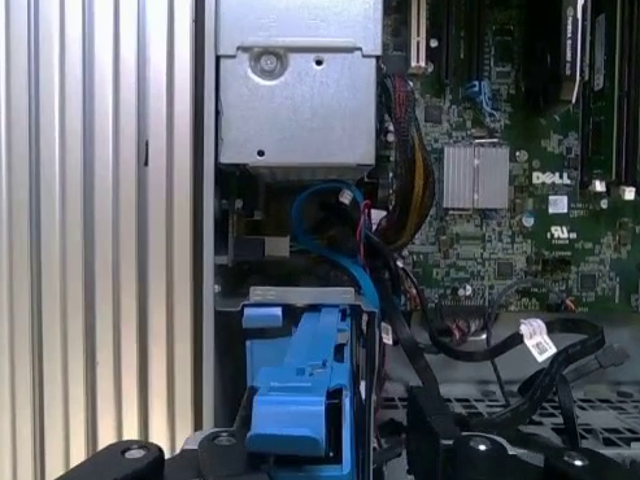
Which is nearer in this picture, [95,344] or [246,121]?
[246,121]

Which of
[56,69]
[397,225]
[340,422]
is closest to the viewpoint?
[340,422]

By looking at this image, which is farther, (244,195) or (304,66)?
(244,195)

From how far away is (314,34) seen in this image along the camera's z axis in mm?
203

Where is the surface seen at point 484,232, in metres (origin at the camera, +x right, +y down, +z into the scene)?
(0.112, -0.005, 0.354)

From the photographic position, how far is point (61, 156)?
14.30 inches

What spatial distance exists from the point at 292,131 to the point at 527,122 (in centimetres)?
21.3

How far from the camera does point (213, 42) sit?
0.652ft

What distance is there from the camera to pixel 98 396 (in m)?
0.37

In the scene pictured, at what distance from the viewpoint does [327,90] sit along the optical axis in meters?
0.20

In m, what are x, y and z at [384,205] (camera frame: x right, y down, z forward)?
(0.040, -0.021, 0.322)

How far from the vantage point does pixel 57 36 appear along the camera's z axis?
1.180 feet

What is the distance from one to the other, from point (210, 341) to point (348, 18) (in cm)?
14.0

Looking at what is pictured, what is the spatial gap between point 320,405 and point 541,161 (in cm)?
29.2

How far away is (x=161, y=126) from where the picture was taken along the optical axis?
0.37 meters

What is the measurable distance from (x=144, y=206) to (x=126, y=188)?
0.02 m

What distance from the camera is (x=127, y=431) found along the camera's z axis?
1.226ft

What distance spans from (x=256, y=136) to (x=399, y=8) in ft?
0.64

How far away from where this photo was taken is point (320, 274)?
0.28 metres

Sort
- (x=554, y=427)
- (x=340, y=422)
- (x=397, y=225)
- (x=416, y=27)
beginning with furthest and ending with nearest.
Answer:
(x=416, y=27), (x=554, y=427), (x=397, y=225), (x=340, y=422)

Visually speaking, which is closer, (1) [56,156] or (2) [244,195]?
(2) [244,195]

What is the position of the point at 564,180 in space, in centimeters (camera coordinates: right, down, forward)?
(16.6, -4.0, 35.4)

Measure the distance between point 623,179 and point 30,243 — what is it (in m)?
0.41
